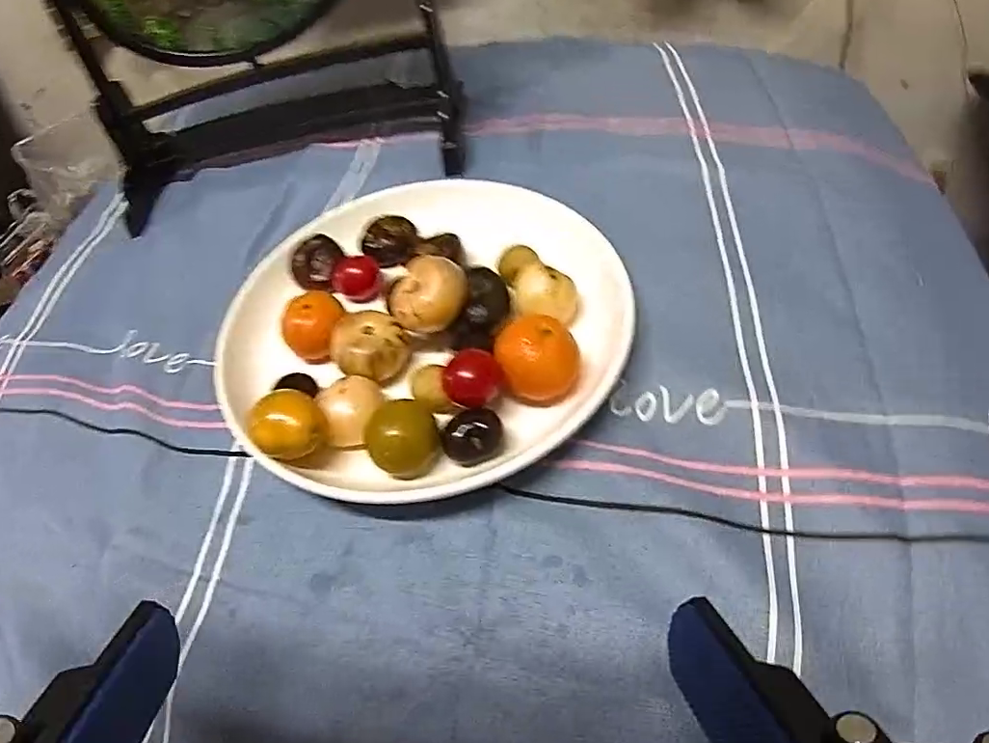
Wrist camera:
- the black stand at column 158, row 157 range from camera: 550mm
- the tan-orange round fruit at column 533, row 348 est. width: 41mm
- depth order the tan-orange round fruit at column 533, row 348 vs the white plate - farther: the white plate
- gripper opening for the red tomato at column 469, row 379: 31mm
